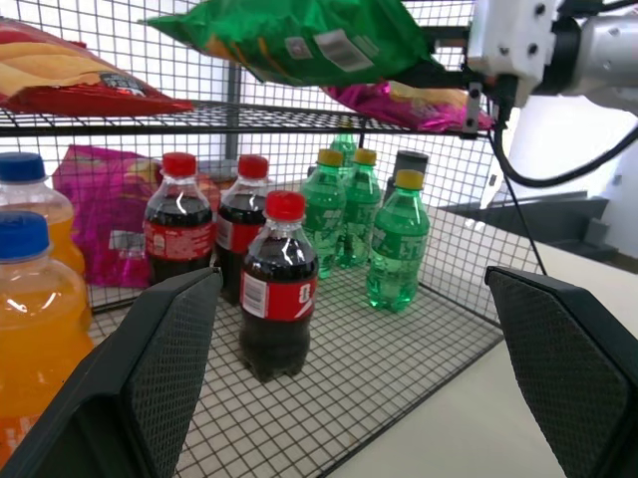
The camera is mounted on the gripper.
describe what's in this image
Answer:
A wire rack holds bottles of orange, dark and green drinks plus colorful snack bags, with a second robot arm at the upper right by a green bag and dark gripper fingers in the foreground.
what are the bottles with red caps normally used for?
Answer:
Holding a soft drink
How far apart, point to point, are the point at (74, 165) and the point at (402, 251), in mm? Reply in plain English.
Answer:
The segment joining the point at (74, 165) and the point at (402, 251) has a length of 396 mm.
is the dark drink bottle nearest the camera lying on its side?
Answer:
No, it's upright
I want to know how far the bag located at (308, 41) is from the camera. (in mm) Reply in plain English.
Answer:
The bag located at (308, 41) appears at a camera distance of 250 mm.
